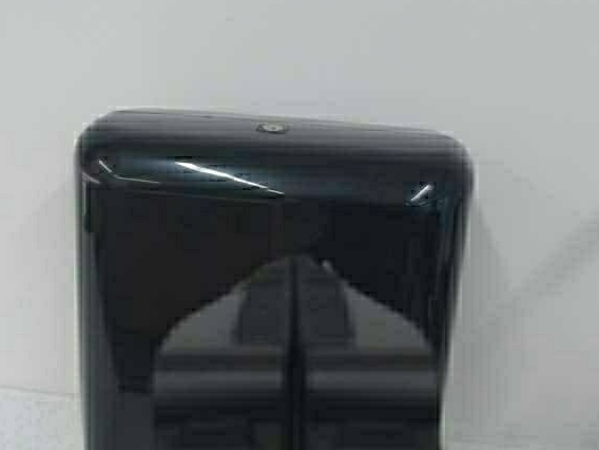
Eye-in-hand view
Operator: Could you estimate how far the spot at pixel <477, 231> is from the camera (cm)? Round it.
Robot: 63
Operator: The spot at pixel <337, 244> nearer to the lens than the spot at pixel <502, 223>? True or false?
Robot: true
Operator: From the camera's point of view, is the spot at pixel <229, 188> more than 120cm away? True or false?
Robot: false
